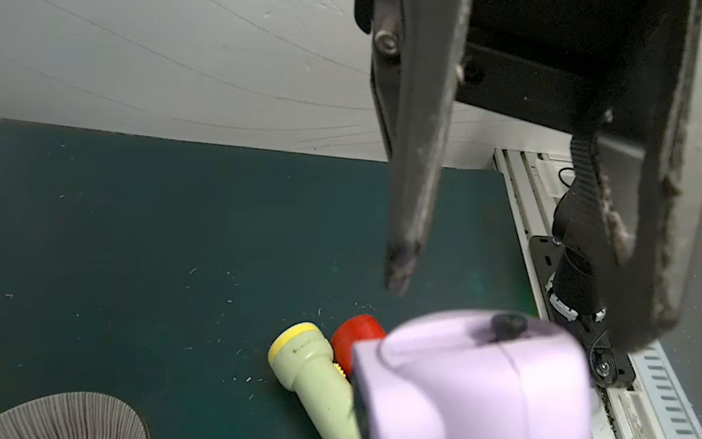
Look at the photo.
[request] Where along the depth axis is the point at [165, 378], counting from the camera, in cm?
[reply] Roughly 44.7 centimetres.
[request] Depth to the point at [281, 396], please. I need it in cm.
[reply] 43.0 centimetres.
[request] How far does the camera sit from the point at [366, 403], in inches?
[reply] I'd say 2.9 inches.
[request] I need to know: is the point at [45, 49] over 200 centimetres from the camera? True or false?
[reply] False.
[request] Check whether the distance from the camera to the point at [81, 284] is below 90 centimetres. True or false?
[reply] True.
